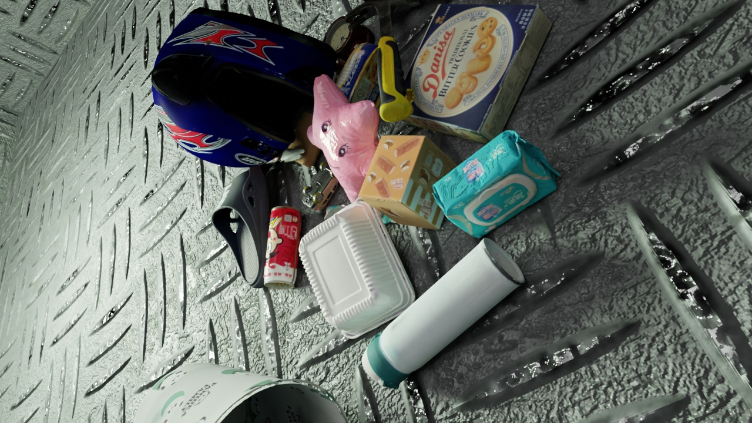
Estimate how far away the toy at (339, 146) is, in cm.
80.0
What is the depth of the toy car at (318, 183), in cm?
90.1
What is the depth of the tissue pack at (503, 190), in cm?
63.3
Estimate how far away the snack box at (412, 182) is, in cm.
72.1
